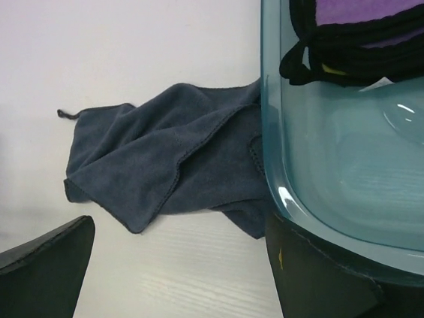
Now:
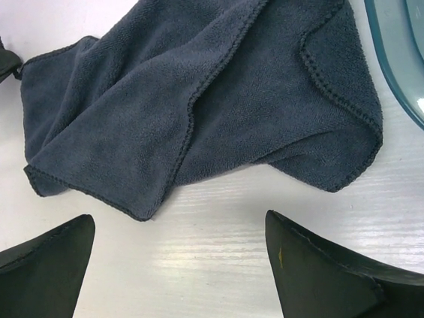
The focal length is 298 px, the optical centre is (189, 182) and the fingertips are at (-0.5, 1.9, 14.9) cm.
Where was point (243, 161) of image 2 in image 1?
[204, 206]
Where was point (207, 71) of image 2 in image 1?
[192, 146]
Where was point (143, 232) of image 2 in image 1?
[133, 242]
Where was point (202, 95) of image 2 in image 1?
[186, 159]
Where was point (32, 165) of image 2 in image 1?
[70, 179]
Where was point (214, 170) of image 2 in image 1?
[186, 208]
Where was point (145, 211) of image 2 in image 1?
[137, 227]
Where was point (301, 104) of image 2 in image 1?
[246, 178]
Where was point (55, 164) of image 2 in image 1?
[85, 182]
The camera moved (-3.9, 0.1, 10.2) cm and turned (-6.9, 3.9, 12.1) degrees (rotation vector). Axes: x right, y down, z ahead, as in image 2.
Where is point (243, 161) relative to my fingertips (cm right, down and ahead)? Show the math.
In image 1: (204, 206)
Lens distortion: small
With the camera's turn undone = (204, 206) rotated by (6.9, -3.9, -12.1) degrees = (185, 169)
Disparity in x = 185 - 243 = -58 px
Pixels from centre = 185 - 189 = -4 px
Depth = (focal length · move right - pixels from centre · move ahead) / disparity = (298 · (-3.9) - (-4) · 10.2) / (-58) = (-1162.2 - (-40.8)) / (-58) = -1121.4 / (-58) = 19.3 cm
Right of the camera = (x - centre x) · depth / focal length = (243 - 189) · 19.3 / 298 = 3.5 cm
Down from the camera = (y - centre y) · depth / focal length = (161 - 182) · 19.3 / 298 = -1.4 cm
Offset = (right, down, depth) - fingertips = (3.5, -1.4, 19.3) - (-0.5, 1.9, 14.9) = (4.0, -3.3, 4.4) cm
Between the fingers? no
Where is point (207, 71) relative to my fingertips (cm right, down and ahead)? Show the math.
In image 1: (192, 146)
Lens distortion: small
With the camera's turn undone = (192, 146) rotated by (6.9, -3.9, -12.1) degrees = (160, 111)
Disparity in x = 160 - 207 = -47 px
Pixels from centre = 160 - 189 = -29 px
Depth = (focal length · move right - pixels from centre · move ahead) / disparity = (298 · (-3.9) - (-29) · 10.2) / (-47) = (-1162.2 - (-295.8)) / (-47) = -866.4 / (-47) = 18.4 cm
Right of the camera = (x - centre x) · depth / focal length = (207 - 189) · 18.4 / 298 = 1.1 cm
Down from the camera = (y - centre y) · depth / focal length = (71 - 182) · 18.4 / 298 = -6.9 cm
Offset = (right, down, depth) - fingertips = (1.1, -6.9, 18.4) - (-0.5, 1.9, 14.9) = (1.6, -8.8, 3.5) cm
Between the fingers? no
